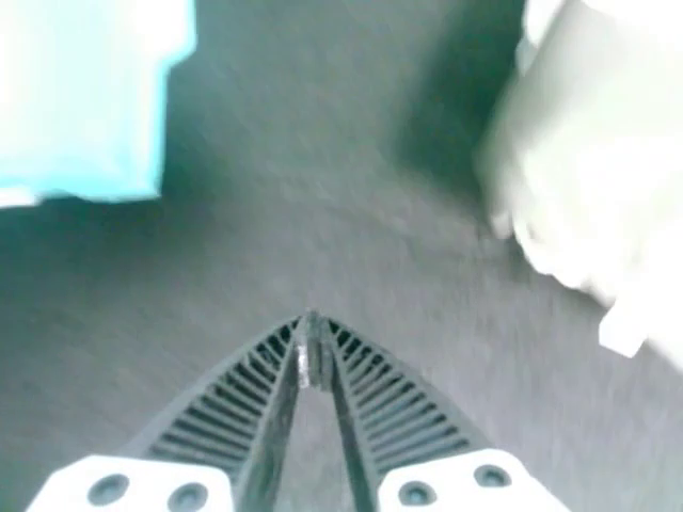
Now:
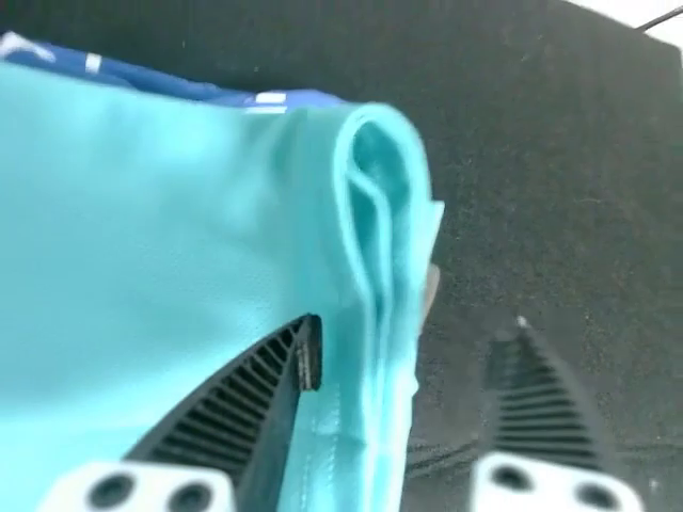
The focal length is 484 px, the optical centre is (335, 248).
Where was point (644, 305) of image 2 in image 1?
out of view
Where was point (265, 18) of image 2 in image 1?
out of view
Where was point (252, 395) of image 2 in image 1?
on the gripper
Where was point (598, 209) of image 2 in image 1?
out of view
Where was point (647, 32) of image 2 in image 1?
out of view
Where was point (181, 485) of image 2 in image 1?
on the gripper
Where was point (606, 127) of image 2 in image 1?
out of view
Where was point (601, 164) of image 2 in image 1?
out of view
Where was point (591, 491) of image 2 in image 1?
on the gripper
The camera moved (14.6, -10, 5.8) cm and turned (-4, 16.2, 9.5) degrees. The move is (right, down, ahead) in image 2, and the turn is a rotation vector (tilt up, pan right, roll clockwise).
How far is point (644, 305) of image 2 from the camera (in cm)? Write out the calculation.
In image 1: out of view, so can't triangulate
Depth by eye ≈ 32.0 cm
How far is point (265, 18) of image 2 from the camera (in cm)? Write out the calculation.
In image 1: out of view, so can't triangulate
Depth by eye ≈ 24.1 cm
